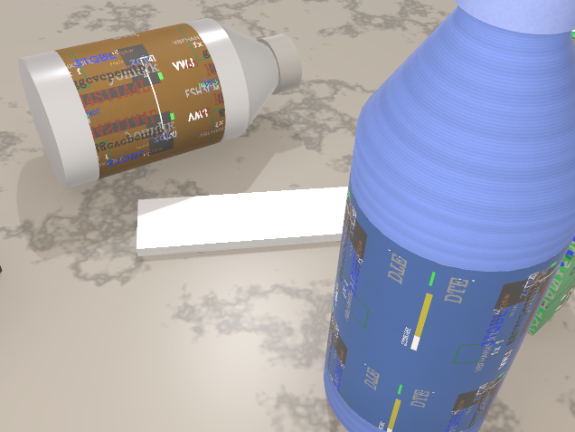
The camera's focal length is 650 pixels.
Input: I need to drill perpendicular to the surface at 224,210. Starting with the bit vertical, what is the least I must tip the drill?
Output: 0 degrees.
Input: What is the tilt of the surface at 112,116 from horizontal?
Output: 62 degrees.
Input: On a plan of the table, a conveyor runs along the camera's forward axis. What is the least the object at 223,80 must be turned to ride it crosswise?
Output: 30 degrees.
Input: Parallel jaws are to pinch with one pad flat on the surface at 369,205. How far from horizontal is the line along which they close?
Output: 0 degrees.
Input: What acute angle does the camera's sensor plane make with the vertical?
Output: 44 degrees.
